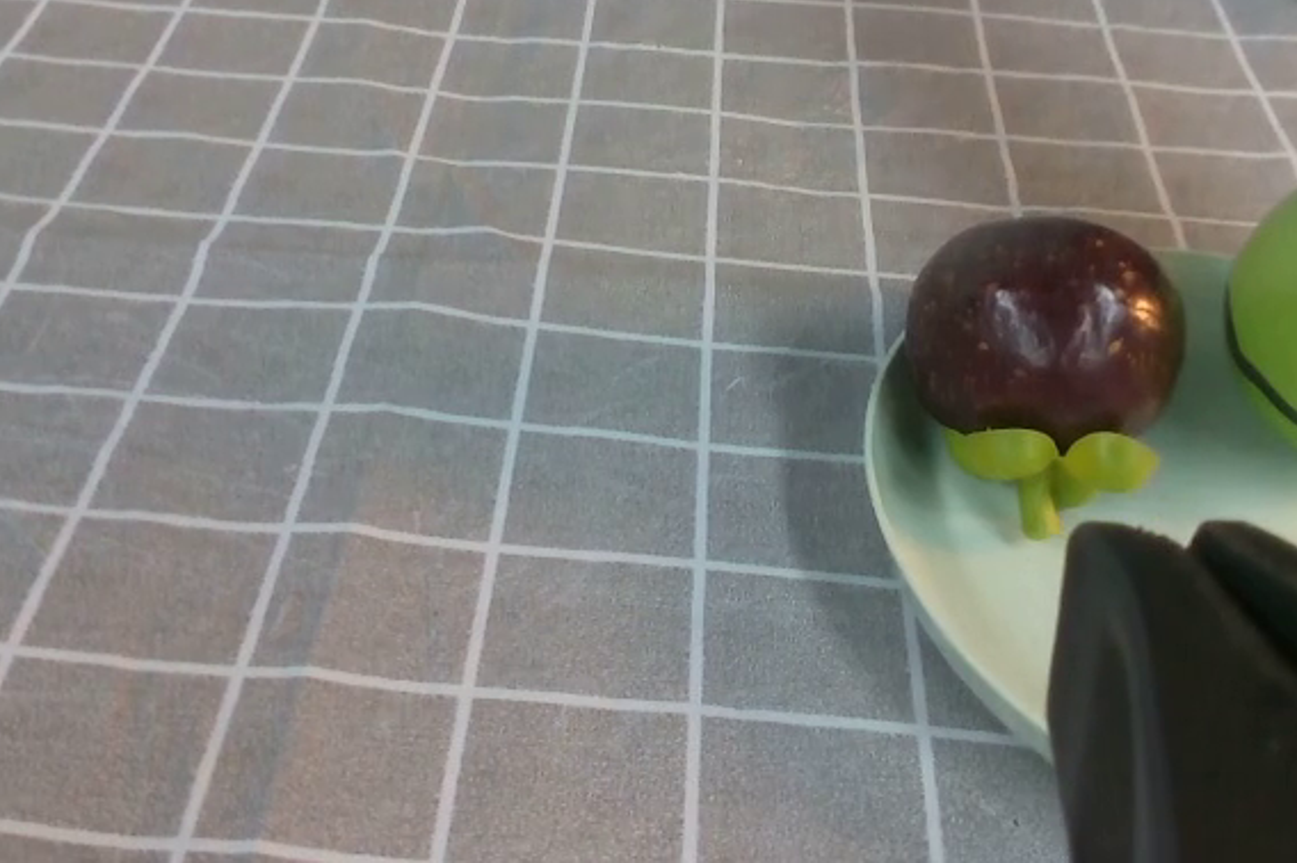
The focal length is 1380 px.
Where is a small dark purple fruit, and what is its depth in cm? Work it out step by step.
Position in the image: (1046, 320)
Endpoints: (909, 304), (1180, 358)
Size in pixels = √((1180 - 909)² + (358 - 304)²) = 276 px
Actual size ≈ 6.2 cm
Depth = focal length × actual size / size in pixels = 1380 × 6.2 / 276 = 31.0 cm
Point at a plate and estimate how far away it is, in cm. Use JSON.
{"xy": [985, 583], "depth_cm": 31.8}
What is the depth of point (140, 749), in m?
0.28
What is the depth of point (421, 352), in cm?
36.8
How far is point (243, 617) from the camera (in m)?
0.30
